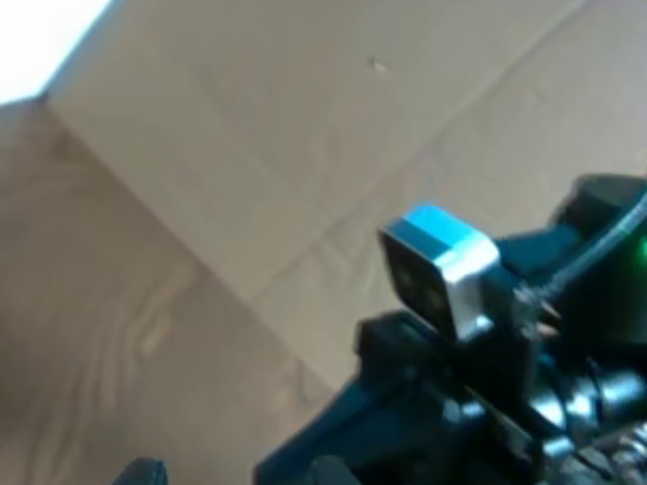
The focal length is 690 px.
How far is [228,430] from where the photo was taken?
0.772 metres

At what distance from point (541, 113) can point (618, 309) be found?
1.979 feet

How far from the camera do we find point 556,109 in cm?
86.0

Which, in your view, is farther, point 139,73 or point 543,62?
point 139,73

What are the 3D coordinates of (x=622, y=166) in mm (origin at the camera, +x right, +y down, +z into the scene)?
(350, -89, 873)

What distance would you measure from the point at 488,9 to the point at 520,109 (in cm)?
12.3

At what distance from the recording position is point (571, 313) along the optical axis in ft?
1.044

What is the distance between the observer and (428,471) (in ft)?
0.909

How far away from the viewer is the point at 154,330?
791mm

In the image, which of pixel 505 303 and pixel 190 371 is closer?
pixel 505 303

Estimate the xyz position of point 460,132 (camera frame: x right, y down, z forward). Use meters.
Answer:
(0.165, -0.135, 0.883)

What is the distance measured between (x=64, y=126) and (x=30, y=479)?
58.0cm

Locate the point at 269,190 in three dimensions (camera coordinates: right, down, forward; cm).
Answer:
(-7.6, -7.1, 94.3)

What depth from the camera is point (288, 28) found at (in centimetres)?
86.9

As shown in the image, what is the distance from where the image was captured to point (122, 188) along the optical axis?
0.965 metres

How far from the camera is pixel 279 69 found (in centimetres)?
88.7

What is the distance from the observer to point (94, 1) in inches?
33.73

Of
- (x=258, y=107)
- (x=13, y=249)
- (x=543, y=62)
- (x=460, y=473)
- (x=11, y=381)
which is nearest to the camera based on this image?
(x=460, y=473)

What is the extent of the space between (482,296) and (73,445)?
1.455 ft

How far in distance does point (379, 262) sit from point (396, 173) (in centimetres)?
12.6

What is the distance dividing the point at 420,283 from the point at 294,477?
88 millimetres

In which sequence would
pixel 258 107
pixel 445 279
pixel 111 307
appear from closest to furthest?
pixel 445 279
pixel 111 307
pixel 258 107

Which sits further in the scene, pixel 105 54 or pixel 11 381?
pixel 105 54
